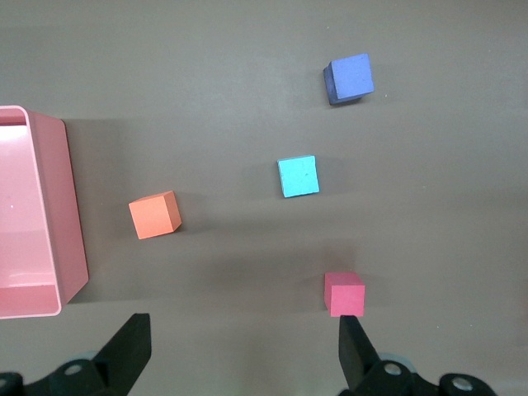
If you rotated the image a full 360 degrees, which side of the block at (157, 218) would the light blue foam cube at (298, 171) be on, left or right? right
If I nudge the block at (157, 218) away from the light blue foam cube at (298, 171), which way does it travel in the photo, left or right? left
